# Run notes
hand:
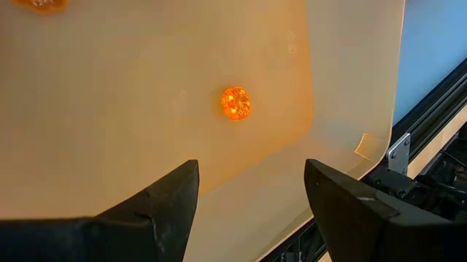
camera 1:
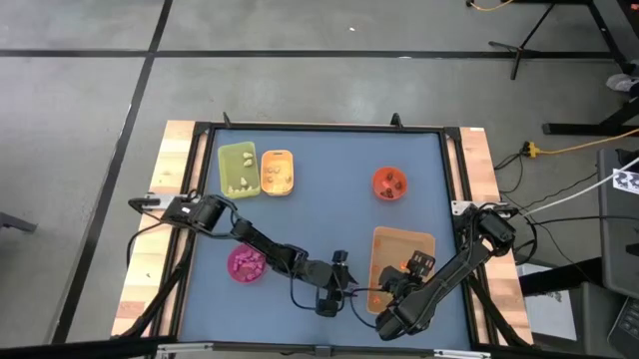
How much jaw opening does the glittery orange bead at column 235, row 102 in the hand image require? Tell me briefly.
Approximately 2.2 cm.
